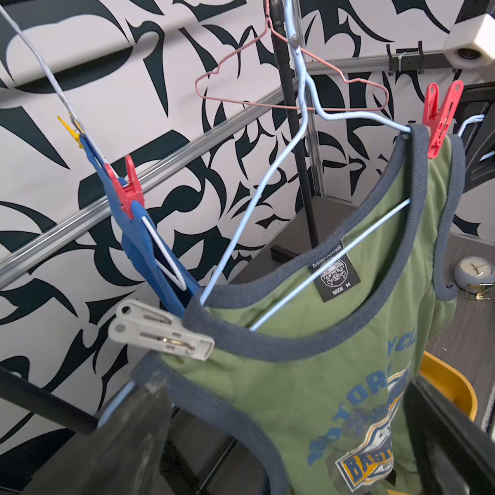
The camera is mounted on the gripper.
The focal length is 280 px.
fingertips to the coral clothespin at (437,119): 23.2 cm.
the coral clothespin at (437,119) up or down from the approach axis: Up.
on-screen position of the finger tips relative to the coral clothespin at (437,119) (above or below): Below.
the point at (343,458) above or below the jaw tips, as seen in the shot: Below.
